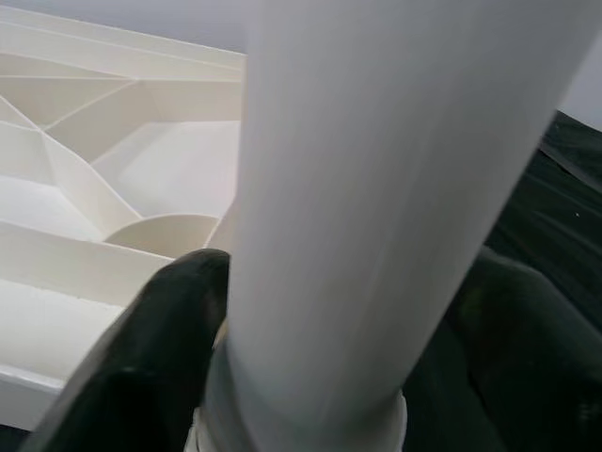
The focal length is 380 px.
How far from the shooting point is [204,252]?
8.7cm

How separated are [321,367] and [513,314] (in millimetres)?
35

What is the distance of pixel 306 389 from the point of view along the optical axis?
0.062 meters

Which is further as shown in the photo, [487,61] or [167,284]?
[167,284]

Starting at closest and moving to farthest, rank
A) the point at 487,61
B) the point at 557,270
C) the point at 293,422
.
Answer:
the point at 487,61 → the point at 293,422 → the point at 557,270

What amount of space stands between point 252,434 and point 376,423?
2.4cm

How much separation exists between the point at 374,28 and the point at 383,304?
36 millimetres

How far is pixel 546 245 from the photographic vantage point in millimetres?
327

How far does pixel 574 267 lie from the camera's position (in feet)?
0.998

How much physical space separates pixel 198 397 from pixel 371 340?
2.9cm

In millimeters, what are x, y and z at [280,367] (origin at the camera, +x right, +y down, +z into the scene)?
(-3, 24, 62)

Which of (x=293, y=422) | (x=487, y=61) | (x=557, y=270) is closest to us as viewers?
(x=487, y=61)

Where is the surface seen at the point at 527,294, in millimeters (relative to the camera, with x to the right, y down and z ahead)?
(39, 13, 66)

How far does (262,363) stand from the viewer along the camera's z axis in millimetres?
64

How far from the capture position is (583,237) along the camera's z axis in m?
0.345

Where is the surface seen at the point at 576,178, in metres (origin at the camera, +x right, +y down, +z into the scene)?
(0.325, -0.051, 0.446)

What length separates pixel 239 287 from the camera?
6.4 cm

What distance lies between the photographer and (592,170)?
0.466 metres

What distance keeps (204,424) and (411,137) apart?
0.233ft

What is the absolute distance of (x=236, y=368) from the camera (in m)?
0.070

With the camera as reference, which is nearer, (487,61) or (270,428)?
(487,61)

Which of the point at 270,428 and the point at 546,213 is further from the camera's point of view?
the point at 546,213
